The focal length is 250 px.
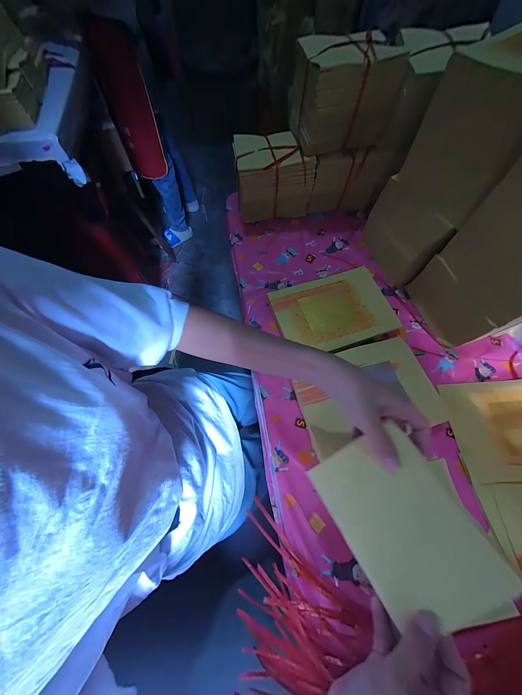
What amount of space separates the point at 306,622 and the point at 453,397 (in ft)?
1.347

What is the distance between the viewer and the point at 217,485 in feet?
1.670

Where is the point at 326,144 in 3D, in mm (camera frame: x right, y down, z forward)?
(131, -408, 484)

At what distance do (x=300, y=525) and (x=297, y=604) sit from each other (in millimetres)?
85

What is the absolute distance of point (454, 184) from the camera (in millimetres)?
400

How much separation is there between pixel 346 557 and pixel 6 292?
0.492 meters

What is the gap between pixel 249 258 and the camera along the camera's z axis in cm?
56.6

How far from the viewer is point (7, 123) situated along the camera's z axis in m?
0.620

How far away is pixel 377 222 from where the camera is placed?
52.8 cm

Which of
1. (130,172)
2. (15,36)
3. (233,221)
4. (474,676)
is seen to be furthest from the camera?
(130,172)

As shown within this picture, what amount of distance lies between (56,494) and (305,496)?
32.1 centimetres

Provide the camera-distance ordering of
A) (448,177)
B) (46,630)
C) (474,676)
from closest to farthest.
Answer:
(46,630) < (474,676) < (448,177)

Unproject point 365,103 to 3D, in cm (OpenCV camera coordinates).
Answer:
(18.5, -43.2, 42.7)

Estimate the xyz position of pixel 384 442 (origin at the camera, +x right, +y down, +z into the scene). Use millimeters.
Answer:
(131, 100, 265)

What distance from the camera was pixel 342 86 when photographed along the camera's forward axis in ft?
1.310

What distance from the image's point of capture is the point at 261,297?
1.726 feet

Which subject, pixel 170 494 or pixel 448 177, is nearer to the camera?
pixel 170 494

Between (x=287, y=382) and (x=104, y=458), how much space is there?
0.304 metres

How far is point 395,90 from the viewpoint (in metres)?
0.413

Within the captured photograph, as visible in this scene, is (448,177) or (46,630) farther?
(448,177)

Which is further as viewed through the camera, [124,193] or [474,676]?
[124,193]

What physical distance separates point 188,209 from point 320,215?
132.3 centimetres

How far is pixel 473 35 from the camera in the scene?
398mm
